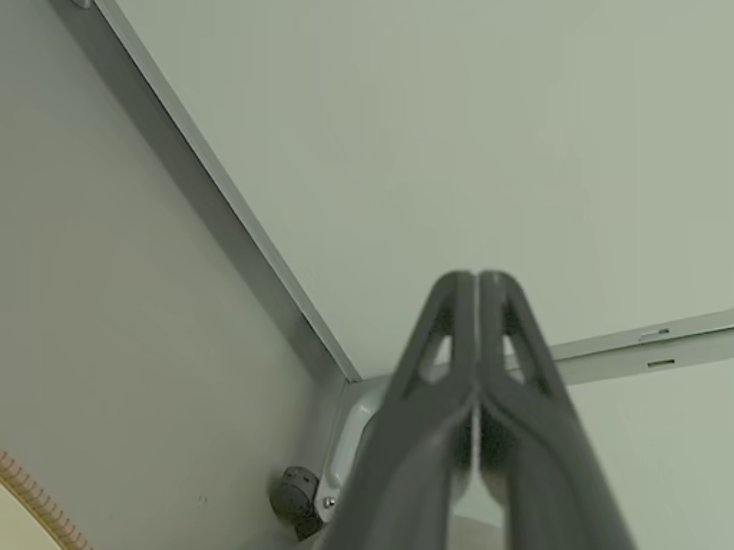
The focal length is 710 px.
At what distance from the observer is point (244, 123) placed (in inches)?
29.79

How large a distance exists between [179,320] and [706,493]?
0.802 meters

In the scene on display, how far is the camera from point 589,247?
30.71 inches

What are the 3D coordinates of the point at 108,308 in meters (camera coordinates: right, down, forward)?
(-0.248, 0.032, 0.715)

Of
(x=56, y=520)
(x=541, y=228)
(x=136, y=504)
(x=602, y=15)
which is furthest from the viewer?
(x=541, y=228)

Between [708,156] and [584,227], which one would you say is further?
[584,227]

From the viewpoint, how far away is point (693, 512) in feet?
3.439

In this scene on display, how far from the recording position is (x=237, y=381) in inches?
34.25

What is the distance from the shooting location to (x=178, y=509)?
73.7 centimetres

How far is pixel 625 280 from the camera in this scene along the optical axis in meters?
0.801

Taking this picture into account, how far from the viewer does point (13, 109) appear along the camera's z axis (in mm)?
662

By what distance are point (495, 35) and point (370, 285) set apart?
353mm

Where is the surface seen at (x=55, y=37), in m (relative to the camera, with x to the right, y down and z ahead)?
(-0.308, -0.237, 0.727)

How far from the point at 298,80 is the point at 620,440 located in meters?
0.667

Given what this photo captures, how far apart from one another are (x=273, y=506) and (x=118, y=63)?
0.544m

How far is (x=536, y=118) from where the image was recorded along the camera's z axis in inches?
27.18

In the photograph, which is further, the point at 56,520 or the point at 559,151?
the point at 559,151

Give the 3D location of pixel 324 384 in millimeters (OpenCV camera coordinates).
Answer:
(-58, 161, 1047)

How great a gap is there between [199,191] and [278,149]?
0.518 feet

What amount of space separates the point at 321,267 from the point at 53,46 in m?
0.366

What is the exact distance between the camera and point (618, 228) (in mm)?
758

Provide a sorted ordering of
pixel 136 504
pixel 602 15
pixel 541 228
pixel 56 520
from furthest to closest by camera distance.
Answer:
pixel 541 228
pixel 136 504
pixel 602 15
pixel 56 520

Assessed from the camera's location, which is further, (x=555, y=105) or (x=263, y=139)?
(x=263, y=139)
